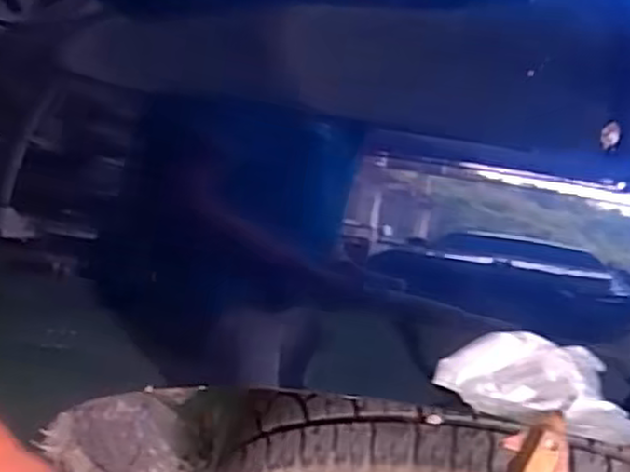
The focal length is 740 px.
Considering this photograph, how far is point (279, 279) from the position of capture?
59.7 cm

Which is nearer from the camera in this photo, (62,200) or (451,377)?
(451,377)

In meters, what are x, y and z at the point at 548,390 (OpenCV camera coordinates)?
(0.138, 0.091, 0.419)

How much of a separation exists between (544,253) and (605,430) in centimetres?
16.9

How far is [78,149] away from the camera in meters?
0.745

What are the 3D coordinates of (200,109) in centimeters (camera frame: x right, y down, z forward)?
(-10.4, -11.8, 70.9)

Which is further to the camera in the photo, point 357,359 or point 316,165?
point 357,359

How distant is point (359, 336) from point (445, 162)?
6.67 inches

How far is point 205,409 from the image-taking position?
3.849ft

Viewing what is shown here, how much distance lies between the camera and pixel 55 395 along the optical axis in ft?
1.928

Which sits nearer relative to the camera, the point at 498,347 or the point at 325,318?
the point at 498,347

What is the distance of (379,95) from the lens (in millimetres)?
648

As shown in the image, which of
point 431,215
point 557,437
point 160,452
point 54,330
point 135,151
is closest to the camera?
point 557,437

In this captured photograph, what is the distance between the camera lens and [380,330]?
0.629 metres

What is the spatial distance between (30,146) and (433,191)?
409 millimetres

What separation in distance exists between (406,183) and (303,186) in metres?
0.088

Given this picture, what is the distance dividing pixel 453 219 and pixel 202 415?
710mm

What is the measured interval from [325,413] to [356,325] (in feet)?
0.457

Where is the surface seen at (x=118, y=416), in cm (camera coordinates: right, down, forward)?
(-23.4, 21.9, 91.0)

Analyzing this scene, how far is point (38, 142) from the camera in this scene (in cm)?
75.3

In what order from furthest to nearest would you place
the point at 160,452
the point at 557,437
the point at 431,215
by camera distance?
the point at 160,452 > the point at 431,215 > the point at 557,437

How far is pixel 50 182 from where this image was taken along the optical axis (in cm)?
74.0

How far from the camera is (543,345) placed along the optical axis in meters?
0.395
